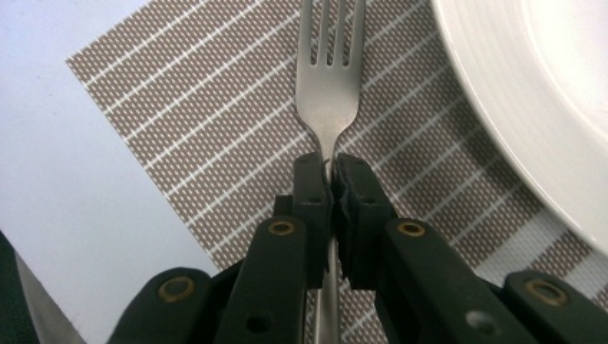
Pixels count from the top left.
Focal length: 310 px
[request] Give the 3D distance separating the spot at pixel (442, 181) and the placemat at (215, 129). Measure in millimeters. Just the number.
[reply] 85
[request] Which is closer to the camera if you compare the spot at pixel (263, 323) and the placemat at (215, 129)?
[reply] spot at pixel (263, 323)
[request] Tell me the distance from the viewpoint to the spot at pixel (105, 280). Measure in millimeters. Just the number.
[reply] 108
